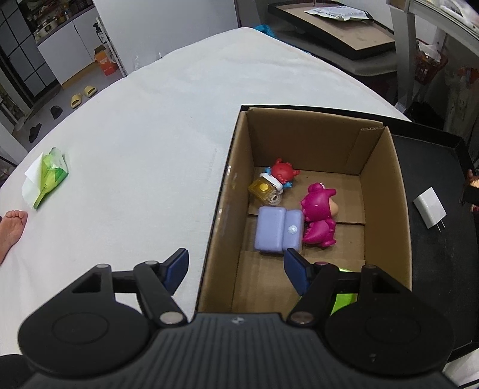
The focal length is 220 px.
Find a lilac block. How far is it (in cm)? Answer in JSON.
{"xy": [295, 217], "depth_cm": 19.2}
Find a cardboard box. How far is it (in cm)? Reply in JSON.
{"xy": [108, 66], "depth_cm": 144.0}
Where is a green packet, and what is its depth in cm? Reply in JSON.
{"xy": [48, 169], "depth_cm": 32.5}
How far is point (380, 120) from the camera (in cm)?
25.4
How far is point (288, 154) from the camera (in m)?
0.239
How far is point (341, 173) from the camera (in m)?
0.246
